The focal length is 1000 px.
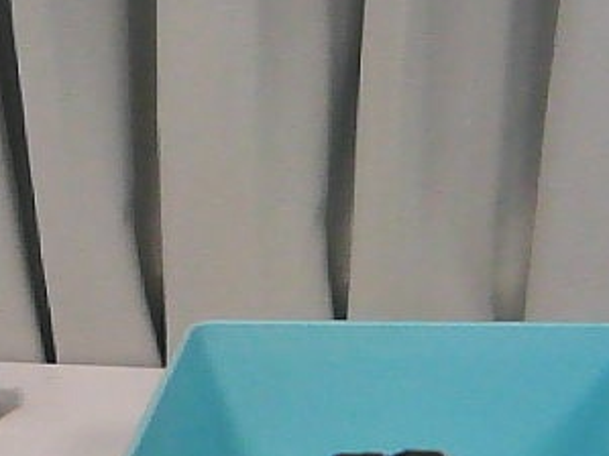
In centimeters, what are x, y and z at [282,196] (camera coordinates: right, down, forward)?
(-1.4, -2.0, 64.4)

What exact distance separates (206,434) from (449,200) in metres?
0.23

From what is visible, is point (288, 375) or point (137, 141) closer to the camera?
point (288, 375)

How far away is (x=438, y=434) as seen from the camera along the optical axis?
0.52 m

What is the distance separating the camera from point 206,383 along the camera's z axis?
51.6 centimetres

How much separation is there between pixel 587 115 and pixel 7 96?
1.224ft

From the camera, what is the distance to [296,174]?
0.64 m

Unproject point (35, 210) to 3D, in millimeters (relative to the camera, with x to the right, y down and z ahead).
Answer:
(-181, -11, 701)

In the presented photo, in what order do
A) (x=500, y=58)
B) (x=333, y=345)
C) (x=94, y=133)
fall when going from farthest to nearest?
1. (x=94, y=133)
2. (x=500, y=58)
3. (x=333, y=345)

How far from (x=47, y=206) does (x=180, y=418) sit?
0.829ft

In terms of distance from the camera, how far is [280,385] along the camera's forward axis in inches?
20.48

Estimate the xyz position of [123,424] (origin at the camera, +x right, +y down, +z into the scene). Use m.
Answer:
(-0.111, 0.121, 0.620)

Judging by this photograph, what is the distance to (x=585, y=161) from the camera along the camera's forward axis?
60.4 centimetres

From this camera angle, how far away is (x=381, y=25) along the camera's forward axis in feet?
1.94

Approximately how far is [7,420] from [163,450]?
224 mm

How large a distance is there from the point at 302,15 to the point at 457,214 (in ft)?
0.52

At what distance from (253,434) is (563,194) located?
9.58 inches

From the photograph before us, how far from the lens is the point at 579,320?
64.5 centimetres

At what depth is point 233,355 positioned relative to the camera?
1.701 feet

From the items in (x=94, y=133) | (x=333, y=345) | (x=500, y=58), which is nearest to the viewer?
(x=333, y=345)

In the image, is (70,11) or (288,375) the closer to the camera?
(288,375)

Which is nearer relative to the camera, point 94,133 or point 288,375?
point 288,375

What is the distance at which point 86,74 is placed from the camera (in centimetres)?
64.2
